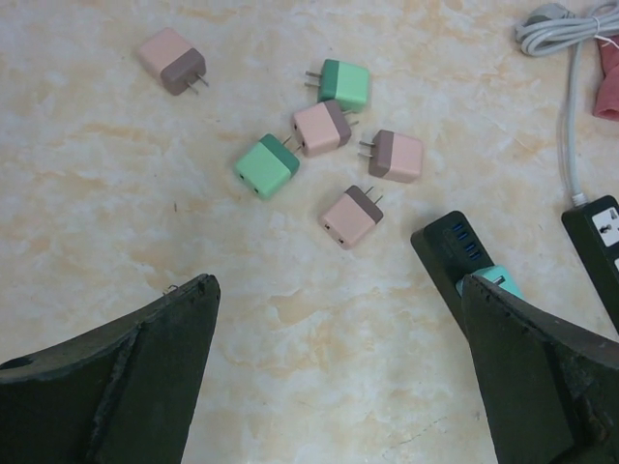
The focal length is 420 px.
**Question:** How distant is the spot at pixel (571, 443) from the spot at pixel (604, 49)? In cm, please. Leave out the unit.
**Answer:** 58.7

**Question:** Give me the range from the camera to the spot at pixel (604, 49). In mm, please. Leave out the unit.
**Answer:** 490

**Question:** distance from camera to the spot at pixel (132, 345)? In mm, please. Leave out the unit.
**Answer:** 91

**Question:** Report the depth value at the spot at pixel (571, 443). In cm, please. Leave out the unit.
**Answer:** 7.7

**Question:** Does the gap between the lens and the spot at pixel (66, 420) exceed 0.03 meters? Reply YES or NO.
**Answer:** YES

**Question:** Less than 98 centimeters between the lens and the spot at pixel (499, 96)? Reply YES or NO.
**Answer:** YES

